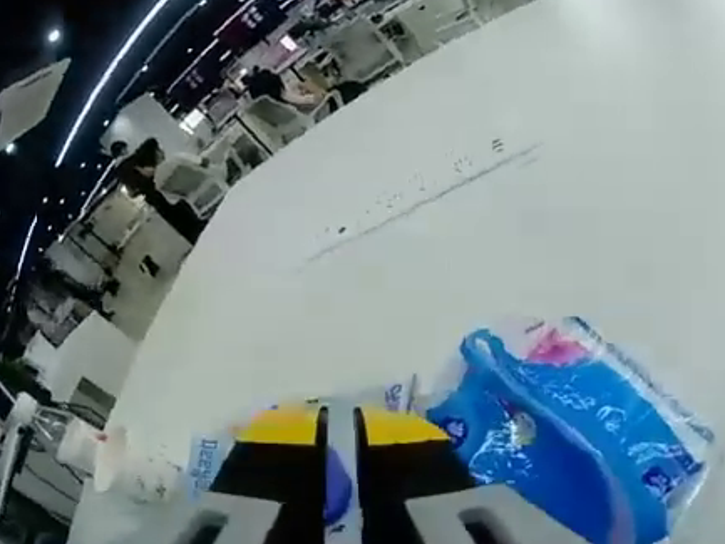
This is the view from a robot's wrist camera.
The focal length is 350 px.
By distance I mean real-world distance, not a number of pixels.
Give me the direct distance from the spot at (270, 148) to the spot at (205, 71).
Answer:
1.07 m
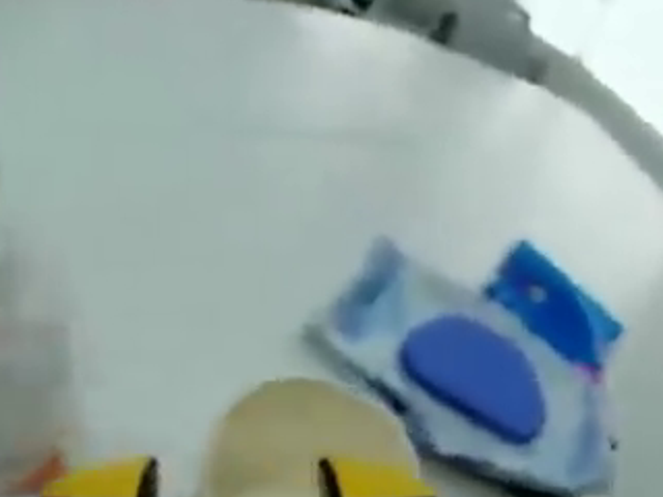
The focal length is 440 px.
Give me the direct distance from the spot at (54, 404) to the spot at (473, 311).
Answer:
0.27 m
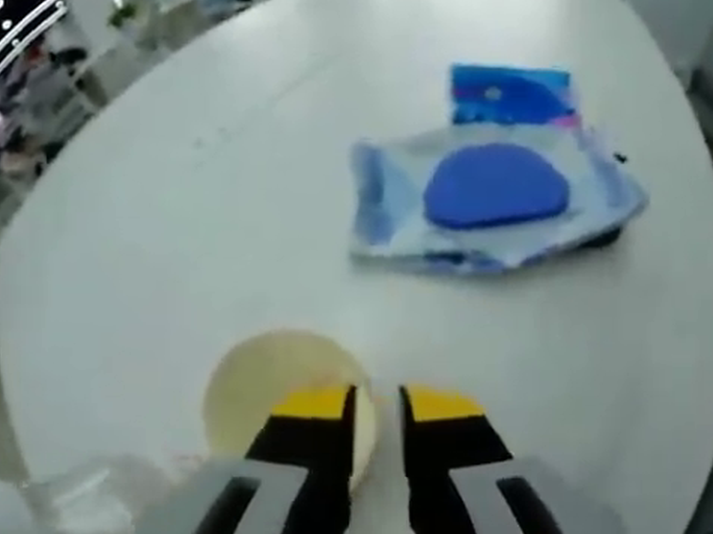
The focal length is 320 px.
Give me the direct distance from the spot at (184, 298) to the spot at (524, 426).
Answer:
0.26 m
